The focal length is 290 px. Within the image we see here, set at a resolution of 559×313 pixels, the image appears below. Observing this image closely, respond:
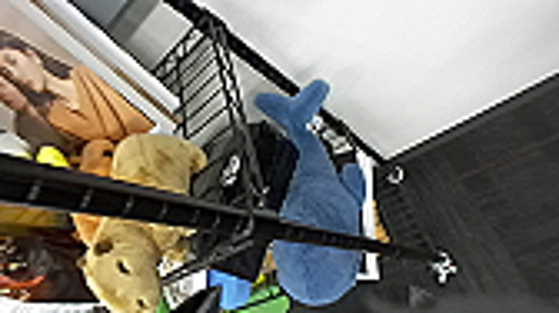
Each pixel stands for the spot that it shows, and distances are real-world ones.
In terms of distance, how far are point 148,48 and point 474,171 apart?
1.112 meters

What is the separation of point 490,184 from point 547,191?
0.471 ft

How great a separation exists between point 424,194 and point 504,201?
9.57 inches

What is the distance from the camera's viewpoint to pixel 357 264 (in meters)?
0.513

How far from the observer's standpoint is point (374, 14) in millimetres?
556

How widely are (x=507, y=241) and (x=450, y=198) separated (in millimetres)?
207

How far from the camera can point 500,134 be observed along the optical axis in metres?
1.017

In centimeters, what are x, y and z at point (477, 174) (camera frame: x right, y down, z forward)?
(73.5, 5.6, 103.2)

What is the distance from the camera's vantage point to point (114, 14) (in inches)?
16.16

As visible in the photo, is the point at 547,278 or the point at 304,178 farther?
the point at 547,278

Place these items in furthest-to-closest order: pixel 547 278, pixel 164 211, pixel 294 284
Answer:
pixel 547 278, pixel 294 284, pixel 164 211

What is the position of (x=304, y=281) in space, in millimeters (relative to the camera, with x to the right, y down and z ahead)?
(53, 198, 470)

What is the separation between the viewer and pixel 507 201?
3.145ft

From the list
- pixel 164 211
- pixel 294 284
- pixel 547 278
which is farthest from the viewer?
pixel 547 278

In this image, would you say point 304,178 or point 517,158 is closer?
point 304,178

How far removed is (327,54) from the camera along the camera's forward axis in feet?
1.979

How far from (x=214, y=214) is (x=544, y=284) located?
1086 millimetres

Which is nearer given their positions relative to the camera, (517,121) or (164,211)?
(164,211)

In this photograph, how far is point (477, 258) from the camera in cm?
96.2

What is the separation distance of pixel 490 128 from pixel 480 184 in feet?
0.686

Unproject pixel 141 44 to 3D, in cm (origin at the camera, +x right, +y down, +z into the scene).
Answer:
(-22.3, -19.6, 49.6)

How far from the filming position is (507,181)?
974mm

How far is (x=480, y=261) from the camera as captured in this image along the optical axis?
0.954m
